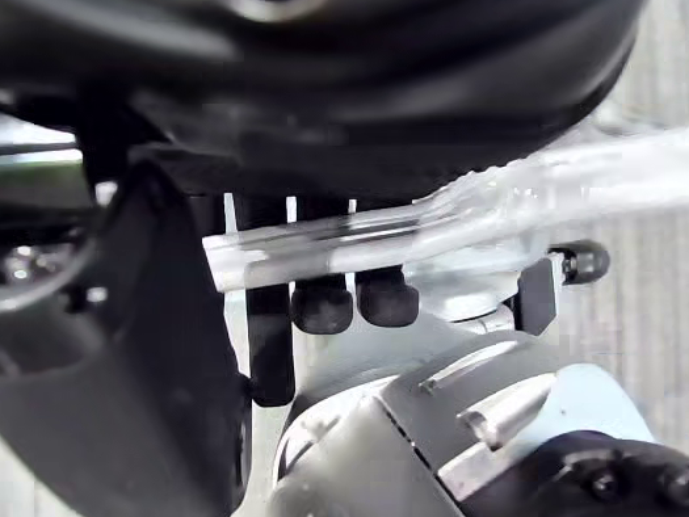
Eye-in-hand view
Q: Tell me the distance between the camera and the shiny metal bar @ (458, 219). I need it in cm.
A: 10.3 centimetres
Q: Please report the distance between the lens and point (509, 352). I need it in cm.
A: 14.2 centimetres
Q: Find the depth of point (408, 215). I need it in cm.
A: 10.3 centimetres
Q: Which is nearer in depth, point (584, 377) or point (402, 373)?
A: point (584, 377)
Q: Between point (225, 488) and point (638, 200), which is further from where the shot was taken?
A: point (638, 200)
